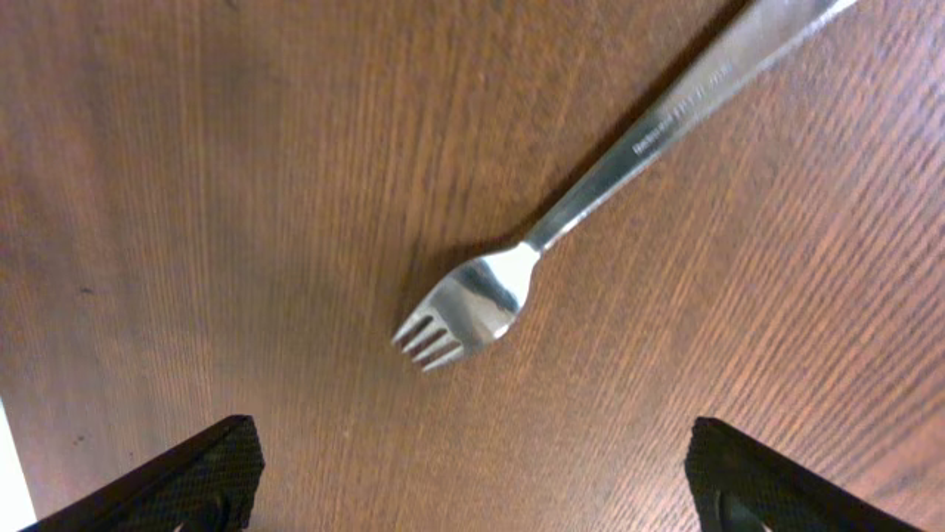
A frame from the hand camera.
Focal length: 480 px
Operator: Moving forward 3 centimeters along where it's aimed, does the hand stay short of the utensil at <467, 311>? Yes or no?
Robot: Yes.
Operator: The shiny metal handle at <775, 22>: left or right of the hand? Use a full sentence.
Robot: In the photo, the shiny metal handle at <775, 22> is found to the right of the gripper.
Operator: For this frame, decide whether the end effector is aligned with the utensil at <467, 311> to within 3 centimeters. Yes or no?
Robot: Yes.
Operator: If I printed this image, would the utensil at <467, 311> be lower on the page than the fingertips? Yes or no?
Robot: No.
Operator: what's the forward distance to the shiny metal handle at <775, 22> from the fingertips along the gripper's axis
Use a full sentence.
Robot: The remaining forward travel before the fingers are even with the shiny metal handle at <775, 22> is 6.3 centimeters.
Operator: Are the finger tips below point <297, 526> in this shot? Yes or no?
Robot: No.
